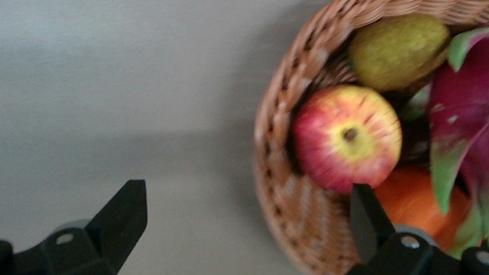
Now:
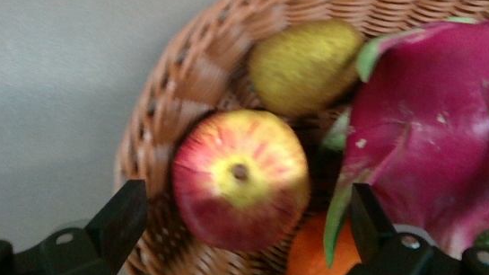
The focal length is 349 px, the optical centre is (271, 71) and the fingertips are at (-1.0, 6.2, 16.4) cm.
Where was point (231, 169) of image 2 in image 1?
[344, 132]
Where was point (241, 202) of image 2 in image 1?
[352, 157]
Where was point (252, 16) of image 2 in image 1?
[362, 12]
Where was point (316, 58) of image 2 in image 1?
[413, 48]
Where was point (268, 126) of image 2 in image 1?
[374, 100]
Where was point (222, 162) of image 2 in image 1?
[338, 127]
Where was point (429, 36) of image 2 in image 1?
out of view
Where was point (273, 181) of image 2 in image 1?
[377, 143]
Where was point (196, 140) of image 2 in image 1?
[317, 109]
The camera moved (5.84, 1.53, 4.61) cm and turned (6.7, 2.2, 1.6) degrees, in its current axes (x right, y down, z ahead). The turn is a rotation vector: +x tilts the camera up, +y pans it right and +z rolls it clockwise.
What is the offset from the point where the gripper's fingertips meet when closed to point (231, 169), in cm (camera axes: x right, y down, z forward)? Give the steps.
In image 1: (344, 132)
Lens distortion: small
Corrected for the turn = (344, 132) rotated by (-6.7, -2.2, -1.6) degrees = (334, 173)
Disparity in x = 334 - 231 = 103 px
Pixels from centre = 334 - 271 = 63 px
Depth = (focal length * move right - pixels from centre * move ahead) / disparity = (349 * 5.84 - 63 * 4.61) / 103 = (2038.16 - 290.43) / 103 = 1747.73 / 103 = 17.0 cm
Right of the camera = (x - centre x) * depth / focal length = (231 - 271) * 17.0 / 349 = -1.9 cm
Down from the camera = (y - centre y) * depth / focal length = (169 - 71) * 17.0 / 349 = 4.8 cm
From the fingertips = (right, down, depth) - fingertips = (-1.9, 4.8, 17.0) - (-1.0, 6.2, 16.4) = (-0.9, -1.4, 0.6) cm
Between the fingers? maybe
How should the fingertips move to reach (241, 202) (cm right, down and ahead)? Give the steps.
In image 1: (352, 157)
Lens distortion: small
Corrected for the turn = (352, 157) rotated by (-6.7, -2.2, -1.6) degrees = (344, 199)
Disparity in x = 344 - 241 = 103 px
Pixels from centre = 344 - 271 = 73 px
Depth = (focal length * move right - pixels from centre * move ahead) / disparity = (349 * 5.84 - 73 * 4.61) / 103 = (2038.16 - 336.53) / 103 = 1701.63 / 103 = 16.5 cm
Right of the camera = (x - centre x) * depth / focal length = (241 - 271) * 16.5 / 349 = -1.4 cm
Down from the camera = (y - centre y) * depth / focal length = (202 - 71) * 16.5 / 349 = 6.2 cm
From the fingertips = (right, down, depth) - fingertips = (-1.4, 6.2, 16.5) - (-1.0, 6.2, 16.4) = (-0.4, 0.0, 0.1) cm
Between the fingers? yes
